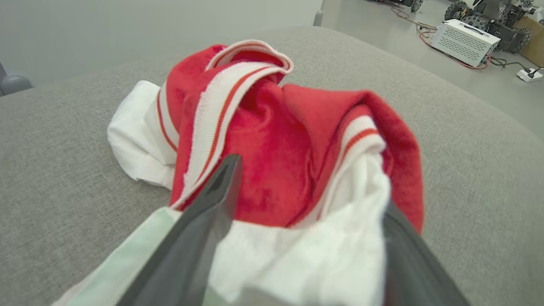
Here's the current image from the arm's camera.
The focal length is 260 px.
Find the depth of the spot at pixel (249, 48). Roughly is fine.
148 mm
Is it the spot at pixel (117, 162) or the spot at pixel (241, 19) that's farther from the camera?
the spot at pixel (241, 19)
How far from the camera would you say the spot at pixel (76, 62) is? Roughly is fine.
511 mm
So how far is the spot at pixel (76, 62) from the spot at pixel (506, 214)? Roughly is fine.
718 mm
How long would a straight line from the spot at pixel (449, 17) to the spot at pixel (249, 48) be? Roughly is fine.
2677 mm
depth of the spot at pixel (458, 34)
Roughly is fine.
1479 mm
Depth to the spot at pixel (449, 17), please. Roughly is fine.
2050 mm
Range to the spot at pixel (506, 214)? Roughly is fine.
222 mm
